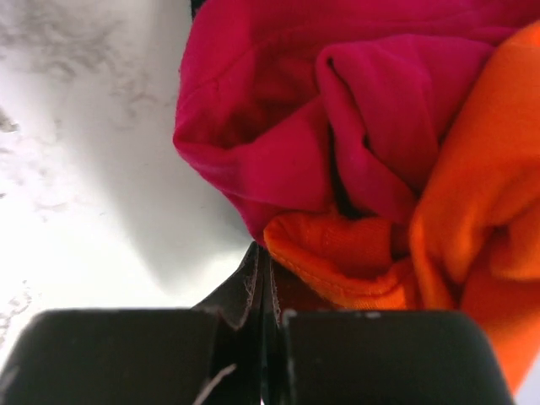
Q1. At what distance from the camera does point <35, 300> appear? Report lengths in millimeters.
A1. 122 millimeters

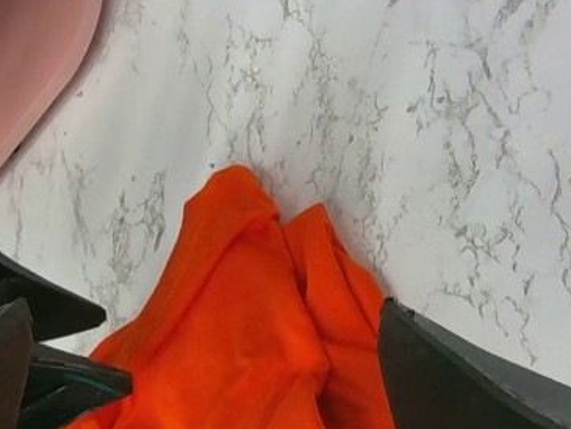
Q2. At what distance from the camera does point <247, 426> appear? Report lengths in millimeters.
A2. 303 millimeters

